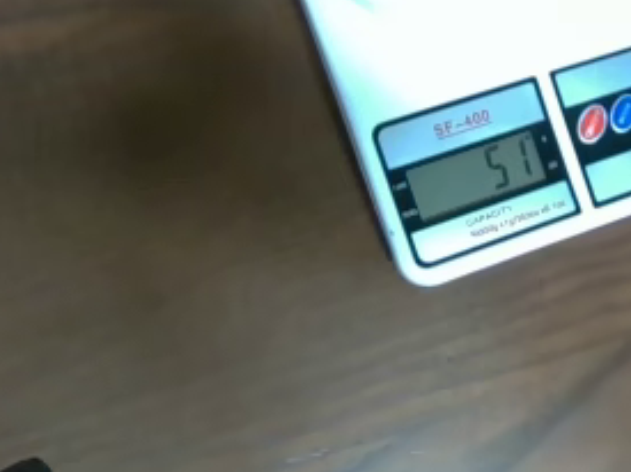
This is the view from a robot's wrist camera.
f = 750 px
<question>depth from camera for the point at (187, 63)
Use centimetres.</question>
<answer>29.7</answer>
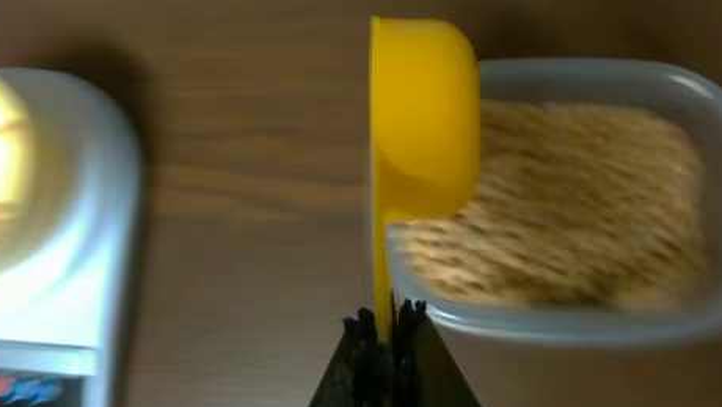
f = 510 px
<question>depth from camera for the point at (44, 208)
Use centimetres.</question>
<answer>26.0</answer>
